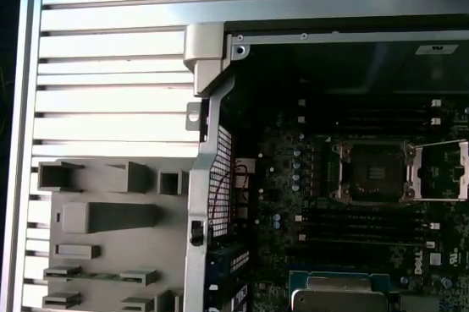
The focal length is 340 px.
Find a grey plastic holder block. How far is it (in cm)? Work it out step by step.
Position in the image: (64, 251)
Endpoints: (54, 250), (99, 252)
Apparent size = sqrt((99 - 54)^2 + (252 - 250)^2) = 45 px
Physical size: about 6.3 cm
Distance = focal length * physical size / apparent size = 340 * 6.3 / 45 = 47.6 cm
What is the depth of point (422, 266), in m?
0.37
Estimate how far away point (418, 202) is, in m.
0.38
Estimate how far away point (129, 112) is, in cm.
45.2
